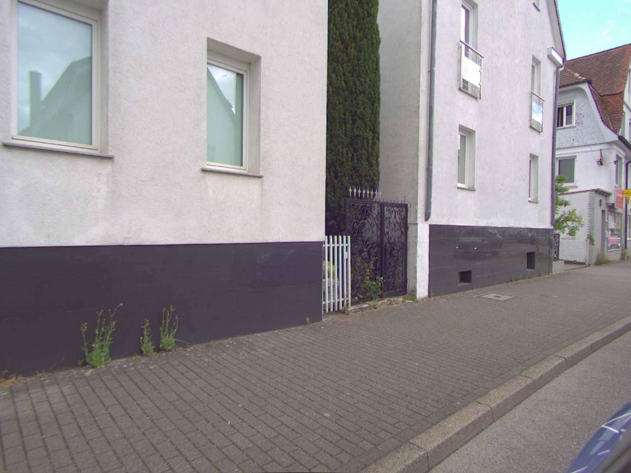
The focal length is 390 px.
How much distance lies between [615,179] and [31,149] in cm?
2456

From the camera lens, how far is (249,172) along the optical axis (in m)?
5.21

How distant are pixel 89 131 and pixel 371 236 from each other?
604 cm

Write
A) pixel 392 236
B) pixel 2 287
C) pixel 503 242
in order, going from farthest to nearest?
pixel 503 242 > pixel 392 236 > pixel 2 287

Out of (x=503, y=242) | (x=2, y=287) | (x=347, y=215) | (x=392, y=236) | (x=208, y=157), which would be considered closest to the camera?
(x=2, y=287)

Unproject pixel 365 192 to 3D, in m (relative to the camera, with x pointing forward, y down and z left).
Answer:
(7.17, -0.77, -0.91)

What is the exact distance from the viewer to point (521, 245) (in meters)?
11.7

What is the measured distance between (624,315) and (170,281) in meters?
7.59

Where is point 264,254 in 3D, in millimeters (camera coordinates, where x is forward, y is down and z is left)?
(5079, 221, 669)

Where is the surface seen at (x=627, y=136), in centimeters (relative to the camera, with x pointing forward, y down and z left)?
(2308, -554, -1783)

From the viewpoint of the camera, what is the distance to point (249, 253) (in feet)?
16.1

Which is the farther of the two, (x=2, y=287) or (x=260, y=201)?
(x=260, y=201)

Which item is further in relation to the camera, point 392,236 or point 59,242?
point 392,236

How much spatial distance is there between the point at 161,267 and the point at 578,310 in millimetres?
7344

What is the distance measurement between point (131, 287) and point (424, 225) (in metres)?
5.78

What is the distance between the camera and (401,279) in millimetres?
8190

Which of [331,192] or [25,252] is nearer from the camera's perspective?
[25,252]

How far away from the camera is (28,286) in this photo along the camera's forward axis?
3.30m

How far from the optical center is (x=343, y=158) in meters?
7.12

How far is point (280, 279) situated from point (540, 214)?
1087 centimetres

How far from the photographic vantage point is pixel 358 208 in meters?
7.17

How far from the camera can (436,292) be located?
833 centimetres

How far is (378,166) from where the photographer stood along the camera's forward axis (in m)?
7.36
